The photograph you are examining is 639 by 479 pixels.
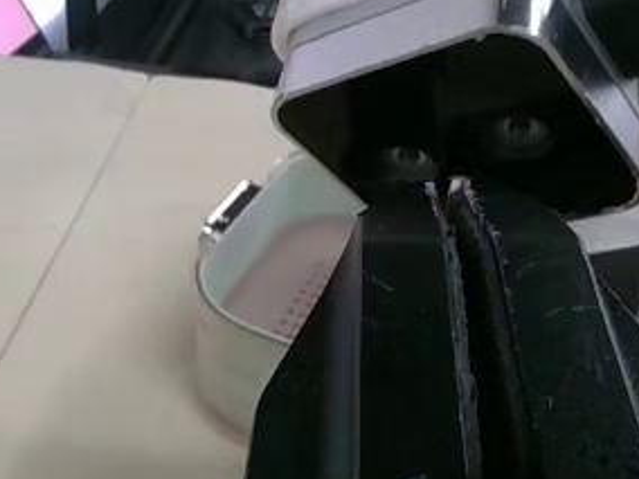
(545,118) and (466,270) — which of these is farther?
(545,118)

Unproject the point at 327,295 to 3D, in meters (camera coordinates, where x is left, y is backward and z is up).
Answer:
(-0.001, -0.074, -0.004)

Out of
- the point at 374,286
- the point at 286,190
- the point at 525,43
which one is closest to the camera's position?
the point at 374,286

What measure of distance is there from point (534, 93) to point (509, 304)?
0.135 feet

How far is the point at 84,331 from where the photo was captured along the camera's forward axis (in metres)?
0.440

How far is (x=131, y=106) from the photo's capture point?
2.026 feet

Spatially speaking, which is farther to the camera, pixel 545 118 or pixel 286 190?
pixel 286 190

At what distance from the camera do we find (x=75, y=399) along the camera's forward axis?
40.8cm

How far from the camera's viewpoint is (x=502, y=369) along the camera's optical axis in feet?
0.212

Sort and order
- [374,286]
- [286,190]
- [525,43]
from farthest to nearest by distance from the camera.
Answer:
1. [286,190]
2. [525,43]
3. [374,286]

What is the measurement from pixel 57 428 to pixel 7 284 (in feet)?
0.325

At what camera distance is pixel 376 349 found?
6.6 cm

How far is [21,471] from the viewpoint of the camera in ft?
1.241

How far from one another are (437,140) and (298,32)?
2.3 cm

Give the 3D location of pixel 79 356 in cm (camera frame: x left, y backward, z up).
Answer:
(11.1, -42.8, -5.4)

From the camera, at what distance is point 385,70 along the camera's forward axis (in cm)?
10.4

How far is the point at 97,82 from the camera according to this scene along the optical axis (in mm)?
641

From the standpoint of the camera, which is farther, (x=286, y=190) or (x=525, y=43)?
(x=286, y=190)

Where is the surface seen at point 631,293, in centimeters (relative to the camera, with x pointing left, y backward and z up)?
(-4.3, -12.1, -0.7)

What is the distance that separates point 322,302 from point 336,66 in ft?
0.140

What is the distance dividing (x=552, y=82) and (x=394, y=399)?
52 millimetres

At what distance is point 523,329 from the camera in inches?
2.62

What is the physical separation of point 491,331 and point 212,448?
0.341 metres
